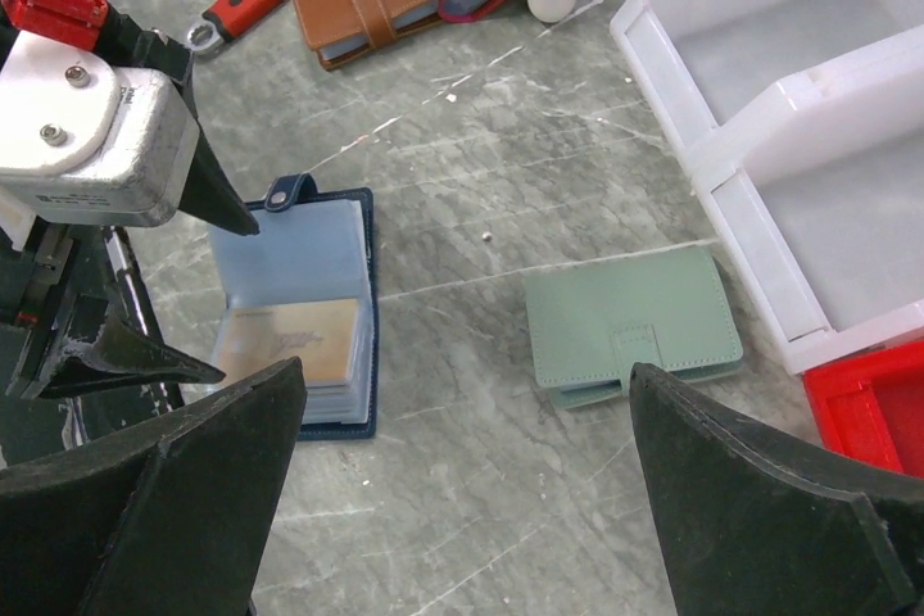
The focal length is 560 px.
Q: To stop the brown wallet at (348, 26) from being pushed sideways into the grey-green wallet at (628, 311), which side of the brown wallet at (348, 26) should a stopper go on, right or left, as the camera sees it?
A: right
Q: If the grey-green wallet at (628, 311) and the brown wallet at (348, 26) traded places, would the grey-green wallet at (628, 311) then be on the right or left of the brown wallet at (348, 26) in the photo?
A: left
